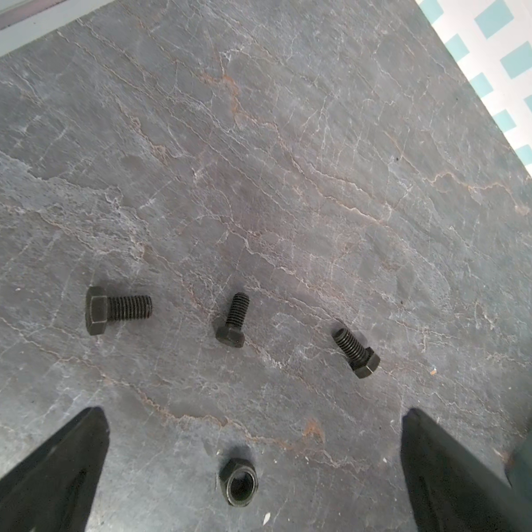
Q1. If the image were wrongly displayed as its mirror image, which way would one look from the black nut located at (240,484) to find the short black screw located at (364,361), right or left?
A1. left

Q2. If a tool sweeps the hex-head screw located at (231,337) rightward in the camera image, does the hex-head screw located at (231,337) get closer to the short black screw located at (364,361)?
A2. yes

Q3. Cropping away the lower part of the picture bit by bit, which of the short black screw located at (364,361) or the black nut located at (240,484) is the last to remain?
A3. the short black screw

